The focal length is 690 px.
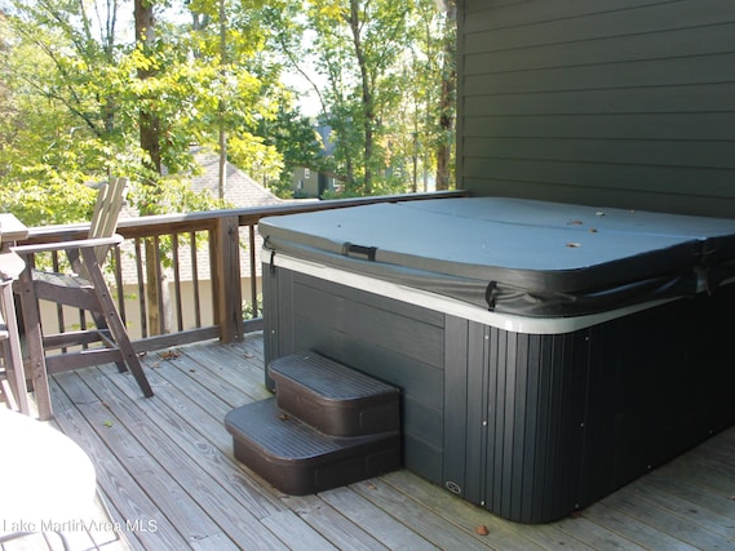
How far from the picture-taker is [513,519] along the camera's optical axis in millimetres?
2449

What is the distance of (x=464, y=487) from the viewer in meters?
2.57

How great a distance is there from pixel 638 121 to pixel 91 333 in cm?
332

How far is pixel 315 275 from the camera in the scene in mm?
3152

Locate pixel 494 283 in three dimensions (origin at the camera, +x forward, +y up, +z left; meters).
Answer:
(2.30, -0.03, -0.42)

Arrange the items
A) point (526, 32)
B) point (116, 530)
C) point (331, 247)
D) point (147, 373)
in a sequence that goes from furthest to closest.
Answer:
1. point (526, 32)
2. point (147, 373)
3. point (331, 247)
4. point (116, 530)

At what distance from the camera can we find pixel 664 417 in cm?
278

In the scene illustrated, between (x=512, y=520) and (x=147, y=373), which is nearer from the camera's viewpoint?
(x=512, y=520)

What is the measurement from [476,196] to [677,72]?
1.72 meters

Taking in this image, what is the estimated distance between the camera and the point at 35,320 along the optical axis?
3224mm

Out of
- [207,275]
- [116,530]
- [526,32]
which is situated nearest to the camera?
[116,530]

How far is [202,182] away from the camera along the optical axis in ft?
50.3

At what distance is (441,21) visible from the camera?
15.5 m

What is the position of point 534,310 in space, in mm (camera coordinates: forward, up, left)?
(2234, -112, -536)

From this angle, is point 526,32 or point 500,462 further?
point 526,32

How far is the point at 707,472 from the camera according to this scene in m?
2.81

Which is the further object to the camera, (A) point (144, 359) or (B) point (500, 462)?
(A) point (144, 359)

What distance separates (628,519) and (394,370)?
1.00 meters

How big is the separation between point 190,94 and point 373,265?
8.23 metres

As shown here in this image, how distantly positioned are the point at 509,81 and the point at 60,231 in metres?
3.03

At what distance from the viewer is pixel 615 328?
8.03 ft

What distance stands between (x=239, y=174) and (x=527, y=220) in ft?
45.8

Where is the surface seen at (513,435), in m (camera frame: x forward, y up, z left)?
(2.38, -0.55, -0.50)
